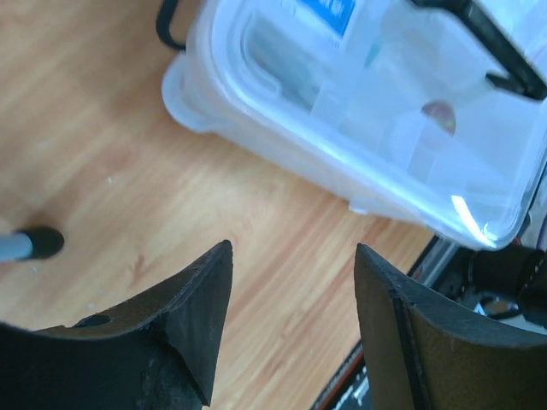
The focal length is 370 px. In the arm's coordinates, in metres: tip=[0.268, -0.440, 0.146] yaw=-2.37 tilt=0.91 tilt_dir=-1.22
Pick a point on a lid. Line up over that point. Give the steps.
Lid: pixel (357, 77)
Spot straight below the gripper: (205, 217)
Offset right in the picture ≈ 0.043 m
Offset up in the picture ≈ 0.078 m
Picture right, in the arm's axes = (cos(yaw), sin(yaw)) = (cos(-2.37), sin(-2.37)) = (-0.717, -0.697)
Picture up, in the arm's axes = (-sin(yaw), cos(yaw)) = (0.697, -0.717)
Move = offset right × picture right + offset up × picture up = 0.043 × (-0.717, -0.697) + 0.078 × (0.697, -0.717) = (0.024, -0.086) m
Target = tip + move = (0.268, -0.440) + (0.024, -0.086) = (0.292, -0.526) m
Distance to move = √(0.024² + (-0.086)²) = 0.089 m
Lined up to begin with (within 0.02 m)? 0.089 ≥ 0.02, so no
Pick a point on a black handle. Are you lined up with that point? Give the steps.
Black handle: pixel (524, 83)
Spot straight below the gripper: (205, 217)
Offset right in the picture ≈ 0.105 m
Offset up in the picture ≈ 0.075 m
Picture right, in the arm's axes = (cos(yaw), sin(yaw)) = (cos(-2.37), sin(-2.37)) = (-0.717, -0.697)
Picture up, in the arm's axes = (-sin(yaw), cos(yaw)) = (0.697, -0.717)
Move = offset right × picture right + offset up × picture up = 0.105 × (-0.717, -0.697) + 0.075 × (0.697, -0.717) = (-0.023, -0.127) m
Target = tip + move = (0.268, -0.440) + (-0.023, -0.127) = (0.245, -0.567) m
Distance to move = √((-0.023)² + (-0.127)²) = 0.129 m
Lined up (within 0.02 m)? 0.129 ≥ 0.02, so no
